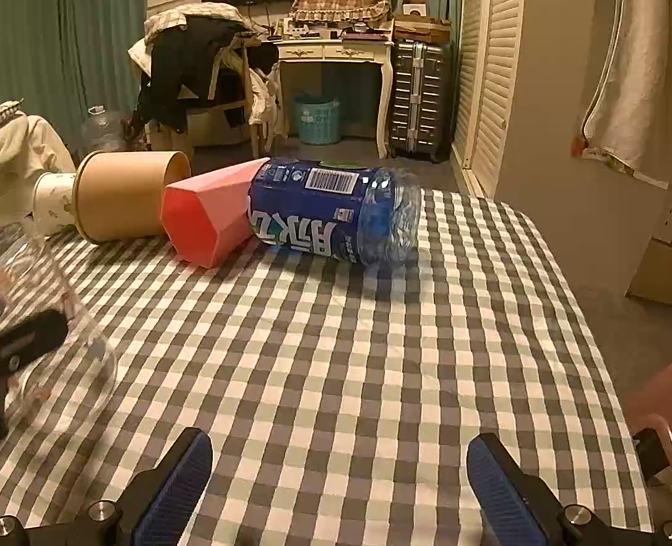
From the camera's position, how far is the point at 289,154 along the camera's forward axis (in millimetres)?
2222

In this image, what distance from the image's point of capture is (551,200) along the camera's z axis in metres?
1.020

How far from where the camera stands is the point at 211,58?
50.84 inches

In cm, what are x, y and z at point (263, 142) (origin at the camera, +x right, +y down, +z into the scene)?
(-39.1, -72.0, 197.8)

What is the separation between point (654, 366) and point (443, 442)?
46.60 inches

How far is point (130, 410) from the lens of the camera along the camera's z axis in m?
0.167

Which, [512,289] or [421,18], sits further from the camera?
[421,18]

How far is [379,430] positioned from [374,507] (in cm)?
3.8

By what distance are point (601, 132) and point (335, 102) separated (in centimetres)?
172.9

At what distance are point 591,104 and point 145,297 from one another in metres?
1.153

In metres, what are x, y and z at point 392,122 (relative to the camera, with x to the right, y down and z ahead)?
(0.320, -0.891, 2.110)

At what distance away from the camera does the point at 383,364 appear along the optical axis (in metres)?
0.196

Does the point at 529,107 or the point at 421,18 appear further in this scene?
the point at 421,18

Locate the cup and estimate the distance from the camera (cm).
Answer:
[75, 362], 15.0 cm

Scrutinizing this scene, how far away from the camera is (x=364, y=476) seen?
0.468ft

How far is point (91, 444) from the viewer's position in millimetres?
148

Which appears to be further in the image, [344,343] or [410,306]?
[410,306]

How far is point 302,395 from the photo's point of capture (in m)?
0.178
